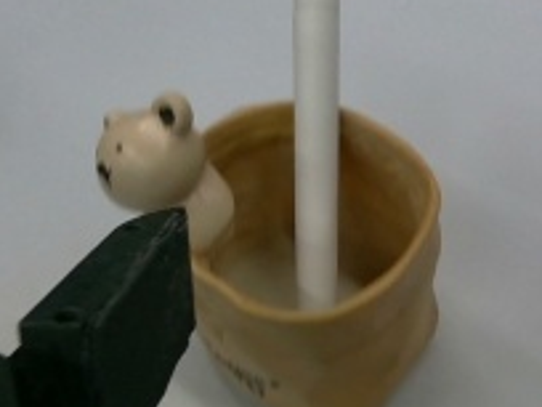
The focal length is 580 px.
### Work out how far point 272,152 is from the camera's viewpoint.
About 18.2 centimeters.

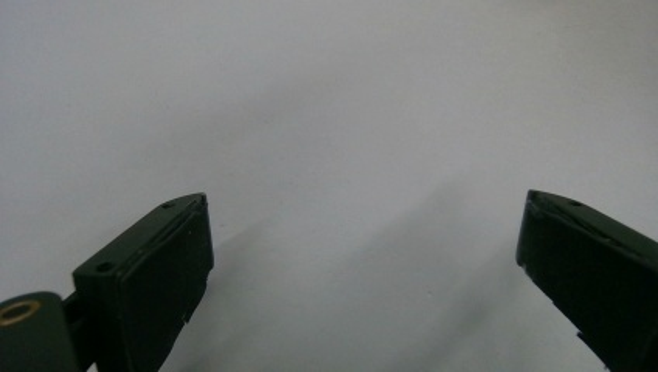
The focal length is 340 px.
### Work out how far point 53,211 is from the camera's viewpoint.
About 11.2 centimeters.

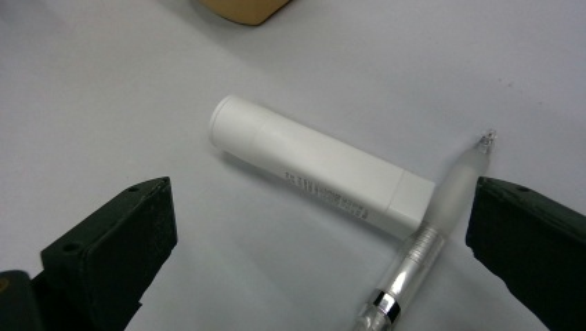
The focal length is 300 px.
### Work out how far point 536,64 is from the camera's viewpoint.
About 14.6 centimeters.

